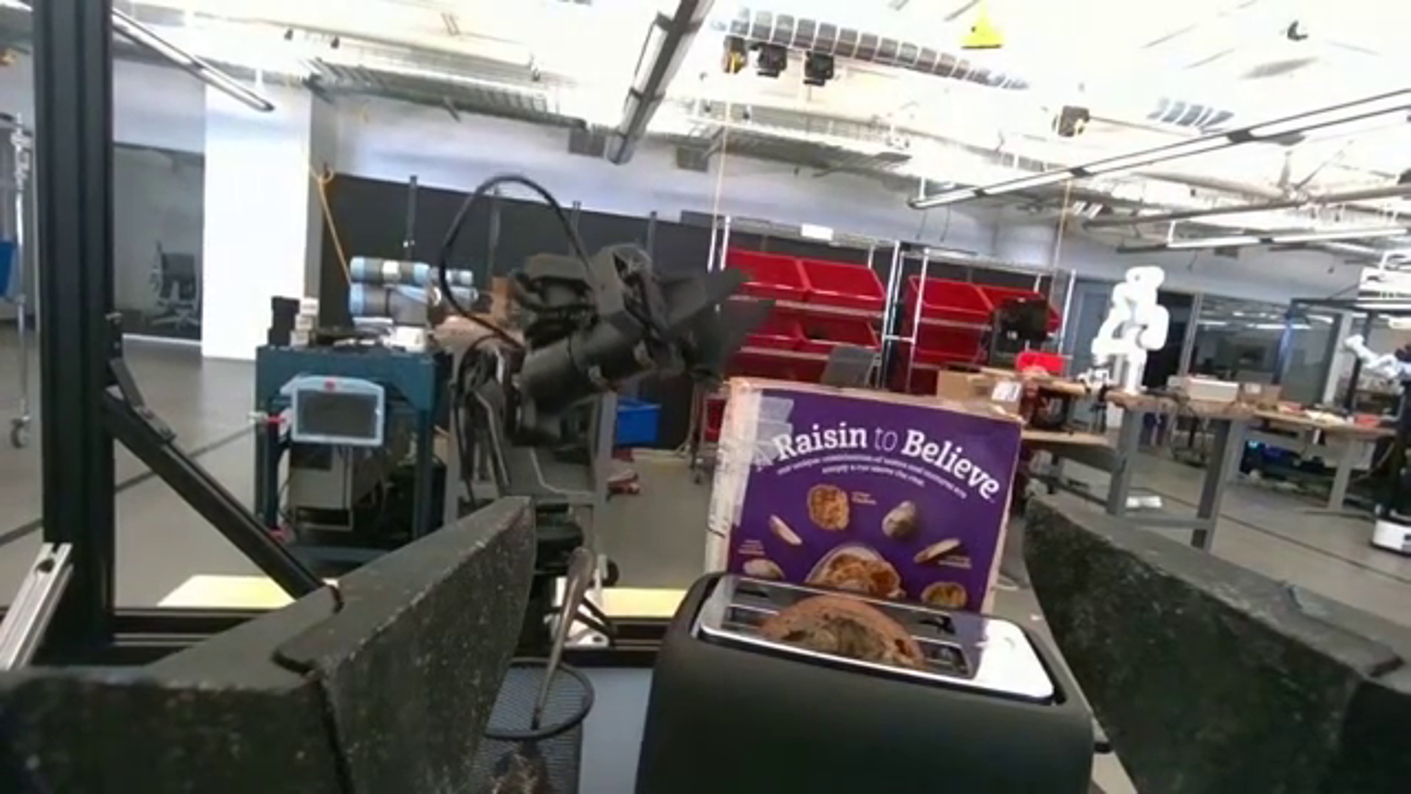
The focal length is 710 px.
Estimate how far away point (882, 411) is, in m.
0.491
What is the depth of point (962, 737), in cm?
34.7
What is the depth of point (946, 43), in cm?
382.8
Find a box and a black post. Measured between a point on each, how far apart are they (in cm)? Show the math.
Box: pixel (865, 475), depth ≈ 50.4 cm
Black post: pixel (60, 334), depth ≈ 54.2 cm
Offset across the image ≈ 62.2 cm
Depth offset = 54.2 − 50.4 = 3.8 cm
Straight-line distance = √(offset across the image² + depth offset²) = √(62.2² + 3.8²) = 62.3 cm
